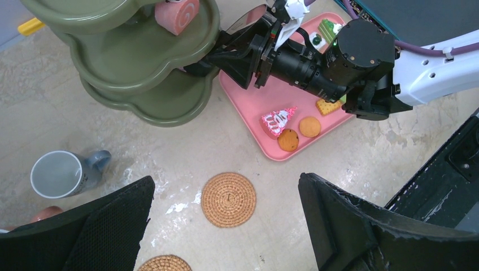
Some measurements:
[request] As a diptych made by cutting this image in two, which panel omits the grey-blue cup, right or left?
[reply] right
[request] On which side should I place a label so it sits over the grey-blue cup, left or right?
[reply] left
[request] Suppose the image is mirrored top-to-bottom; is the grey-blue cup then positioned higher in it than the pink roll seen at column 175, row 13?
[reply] yes
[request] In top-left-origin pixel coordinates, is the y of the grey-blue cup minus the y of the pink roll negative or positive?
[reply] positive
